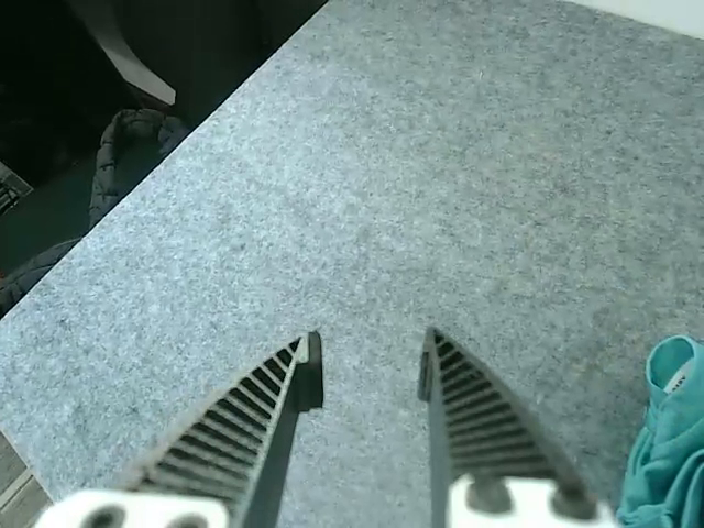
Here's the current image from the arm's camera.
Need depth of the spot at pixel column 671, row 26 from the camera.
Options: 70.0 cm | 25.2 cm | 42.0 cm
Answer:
42.0 cm
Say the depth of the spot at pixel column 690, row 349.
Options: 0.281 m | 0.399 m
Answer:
0.281 m
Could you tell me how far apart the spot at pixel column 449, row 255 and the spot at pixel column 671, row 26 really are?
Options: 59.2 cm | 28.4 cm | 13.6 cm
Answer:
28.4 cm
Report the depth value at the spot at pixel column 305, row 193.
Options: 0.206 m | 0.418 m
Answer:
0.418 m
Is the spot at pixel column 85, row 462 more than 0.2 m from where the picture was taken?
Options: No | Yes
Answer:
Yes
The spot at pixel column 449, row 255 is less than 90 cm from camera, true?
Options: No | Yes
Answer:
Yes
